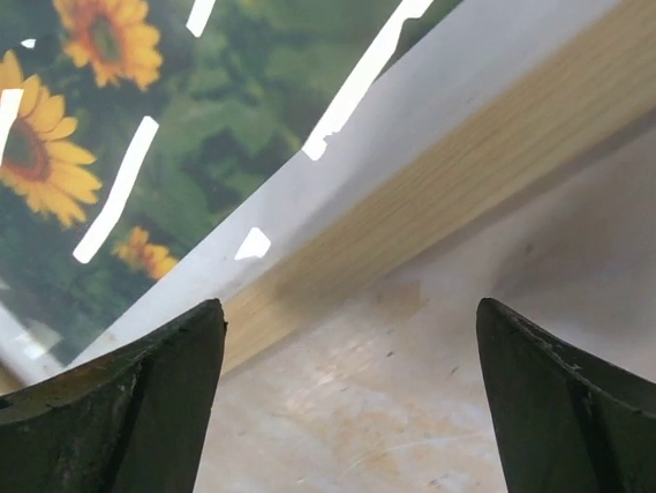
Query: What's the 3D distance point (428, 25) to point (179, 21)? A rough figure will do.
Result: about 73 mm
Query: Tell me the distance between the camera and point (54, 233). A rough figure will do.
Result: about 220 mm
Query: So how far away from us is point (428, 25) in this picture? A rough figure will do.
Result: about 120 mm
